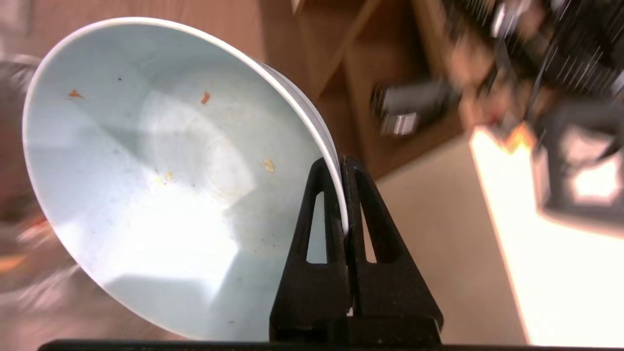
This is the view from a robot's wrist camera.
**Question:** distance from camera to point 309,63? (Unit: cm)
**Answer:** 62.4 cm

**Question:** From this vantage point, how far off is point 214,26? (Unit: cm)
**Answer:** 73.9 cm

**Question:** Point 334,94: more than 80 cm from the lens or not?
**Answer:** No

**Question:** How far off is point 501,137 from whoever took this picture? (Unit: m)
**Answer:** 0.259 m

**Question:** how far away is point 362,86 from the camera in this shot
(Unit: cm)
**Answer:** 44.6 cm

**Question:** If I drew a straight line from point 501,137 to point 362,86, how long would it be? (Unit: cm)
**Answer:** 22.8 cm

